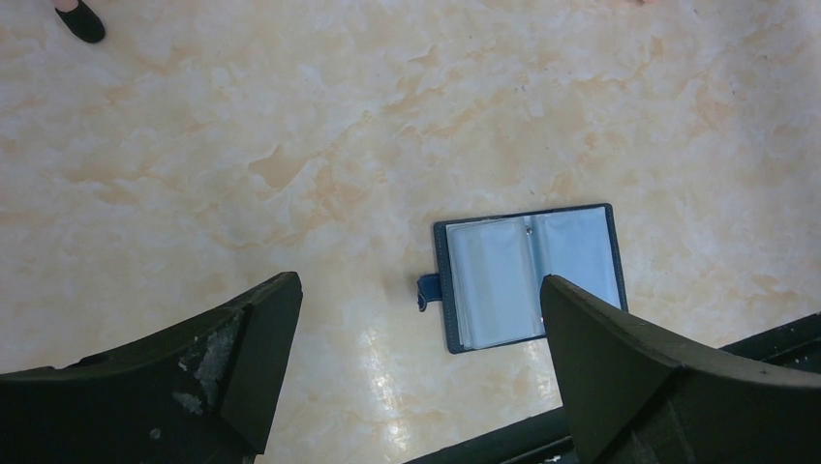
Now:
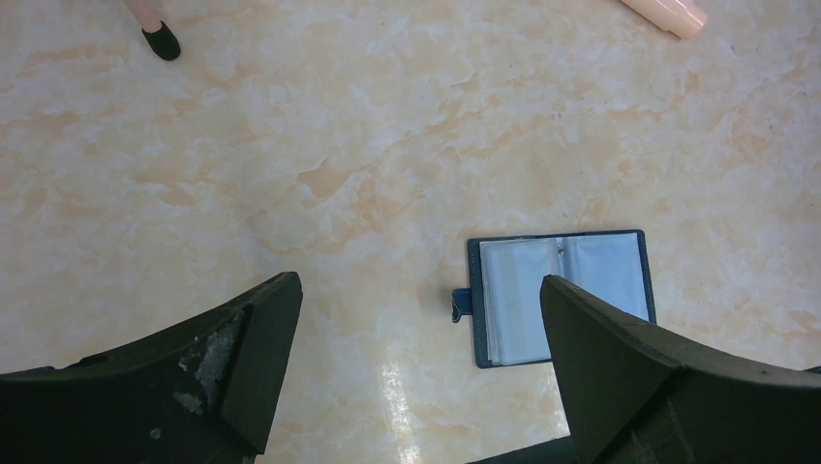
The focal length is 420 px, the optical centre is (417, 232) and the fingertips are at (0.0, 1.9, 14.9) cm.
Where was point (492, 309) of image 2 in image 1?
[462, 294]
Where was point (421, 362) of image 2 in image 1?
[392, 352]
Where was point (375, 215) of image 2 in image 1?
[335, 203]
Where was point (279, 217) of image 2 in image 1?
[232, 210]
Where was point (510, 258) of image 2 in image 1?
[478, 240]
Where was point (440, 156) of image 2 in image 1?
[401, 137]
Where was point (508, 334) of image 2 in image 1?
[479, 318]
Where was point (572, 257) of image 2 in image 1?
[541, 236]
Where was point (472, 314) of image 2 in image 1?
[442, 300]
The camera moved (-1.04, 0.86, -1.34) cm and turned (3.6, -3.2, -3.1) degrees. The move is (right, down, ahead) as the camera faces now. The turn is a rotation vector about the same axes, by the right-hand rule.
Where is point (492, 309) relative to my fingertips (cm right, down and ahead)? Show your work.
Match in image 1: (462, 294)
Lens distortion: small, but there's too little parallax to triangulate reliably
Depth ≈ 33.3 cm
Right of the camera = (x - centre x) × depth / focal length = (492 - 417) × 33.3 / 420 = 5.9 cm
Down from the camera = (y - centre y) × depth / focal length = (309 - 232) × 33.3 / 420 = 6.1 cm
From the fingertips = (right, down, depth) - fingertips = (5.9, 6.1, 33.3) - (0.0, 1.9, 14.9) = (5.9, 4.2, 18.4) cm
Would the fingertips close on that exact spot? no
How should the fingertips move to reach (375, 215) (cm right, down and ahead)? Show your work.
Match in image 1: (335, 203)
Lens distortion: small
Corrected for the turn = (335, 203) rotated by (-3.6, 3.2, 3.1) degrees = (360, 226)
Shift in x = 360 - 375 = -15 px
Pixels from centre = 360 - 417 = -57 px
Depth = (focal length × move right - pixels from centre × move ahead) / shift = (420 × (-1.04) - (-57) × (-1.34)) / (-15) = (-436.8 - 76.38) / (-15) = -513.18 / (-15) = 34.2 cm
Right of the camera = (x - centre x) × depth / focal length = (375 - 417) × 34.2 / 420 = -3.4 cm
Down from the camera = (y - centre y) × depth / focal length = (215 - 232) × 34.2 / 420 = -1.4 cm
From the fingertips = (right, down, depth) - fingertips = (-3.4, -1.4, 34.2) - (0.0, 1.9, 14.9) = (-3.4, -3.3, 19.3) cm
Would the fingertips close on that exact spot? no
